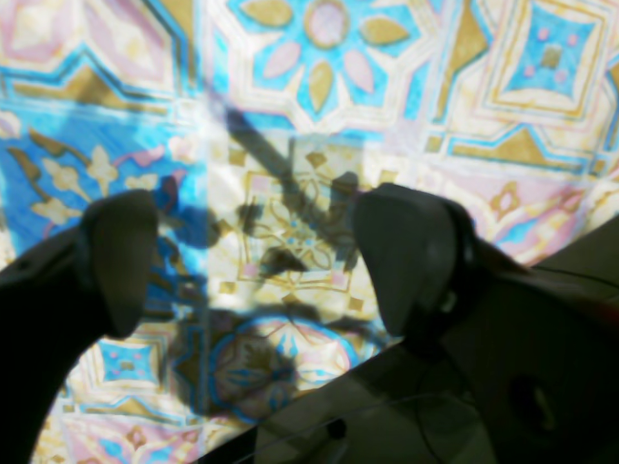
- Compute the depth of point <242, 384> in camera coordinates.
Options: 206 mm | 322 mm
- 206 mm
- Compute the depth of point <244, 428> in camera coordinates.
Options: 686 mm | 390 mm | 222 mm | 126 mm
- 222 mm
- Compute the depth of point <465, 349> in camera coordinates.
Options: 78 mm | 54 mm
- 78 mm
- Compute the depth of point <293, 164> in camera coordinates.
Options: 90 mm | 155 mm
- 155 mm
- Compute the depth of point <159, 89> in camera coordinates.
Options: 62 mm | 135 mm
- 135 mm
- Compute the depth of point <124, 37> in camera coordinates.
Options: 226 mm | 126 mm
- 126 mm
